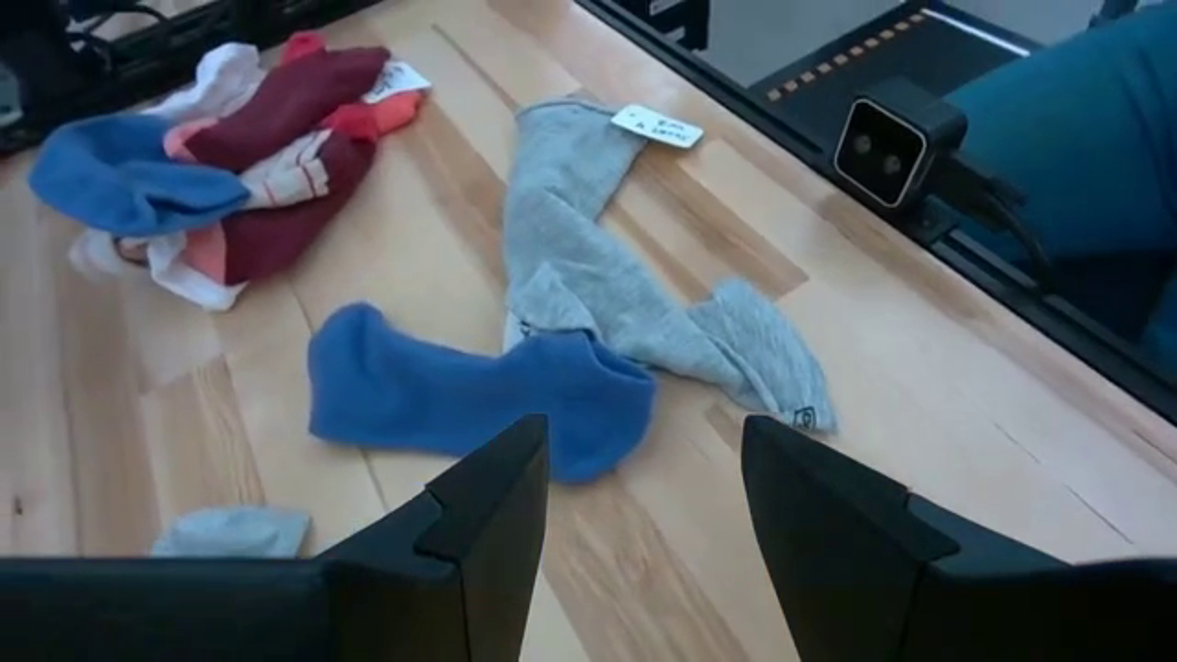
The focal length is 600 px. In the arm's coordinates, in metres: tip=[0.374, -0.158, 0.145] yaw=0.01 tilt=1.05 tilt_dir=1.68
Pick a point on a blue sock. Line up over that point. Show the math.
Blue sock: at (469, 390)
Going straight down, the gripper lands at: (690, 627)
Gap right in the picture ≈ -0.081 m
Gap up in the picture ≈ 0.088 m
Picture right, in the arm's axes = (cos(yaw), sin(yaw)) = (cos(0.01), sin(0.01)) = (1.000, 0.010)
Picture up, in the arm's axes = (-sin(yaw), cos(yaw)) = (-0.010, 1.000)
Move = gap right × picture right + gap up × picture up = -0.081 × (1.000, 0.010) + 0.088 × (-0.010, 1.000) = (-0.082, 0.087) m
New position = tip + move = (0.374, -0.158) + (-0.082, 0.087) = (0.292, -0.071) m
Distance to move = √((-0.082)² + 0.087²) = 0.120 m
Lined up before the move (within 0.02 m)? 0.120 ≥ 0.02, so no
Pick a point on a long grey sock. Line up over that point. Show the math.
Long grey sock: at (607, 276)
Going straight down, the gripper lands at: (690, 627)
Gap right in the picture ≈ -0.022 m
Gap up in the picture ≈ 0.145 m
Picture right, in the arm's axes = (cos(yaw), sin(yaw)) = (cos(0.01), sin(0.01)) = (1.000, 0.010)
Picture up, in the arm's axes = (-sin(yaw), cos(yaw)) = (-0.010, 1.000)
Move = gap right × picture right + gap up × picture up = -0.022 × (1.000, 0.010) + 0.145 × (-0.010, 1.000) = (-0.023, 0.145) m
New position = tip + move = (0.374, -0.158) + (-0.023, 0.145) = (0.351, -0.013) m
Distance to move = √((-0.023)² + 0.145²) = 0.147 m
Lined up before the move (within 0.02 m)? 0.147 ≥ 0.02, so no
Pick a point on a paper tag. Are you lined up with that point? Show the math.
Paper tag: at (657, 125)
Going straight down, the gripper lands at: (690, 627)
Gap right in the picture ≈ 0.011 m, after correcting for the viewing angle (in raw pixels, the point is left of the landing spot)
Gap up in the picture ≈ 0.266 m
Picture right, in the arm's axes = (cos(yaw), sin(yaw)) = (cos(0.01), sin(0.01)) = (1.000, 0.010)
Picture up, in the arm's axes = (-sin(yaw), cos(yaw)) = (-0.010, 1.000)
Move = gap right × picture right + gap up × picture up = 0.011 × (1.000, 0.010) + 0.266 × (-0.010, 1.000) = (0.008, 0.266) m
New position = tip + move = (0.374, -0.158) + (0.008, 0.266) = (0.382, 0.108) m
Distance to move = √(0.008² + 0.266²) = 0.266 m
Lined up (within 0.02 m)? 0.266 ≥ 0.02, so no
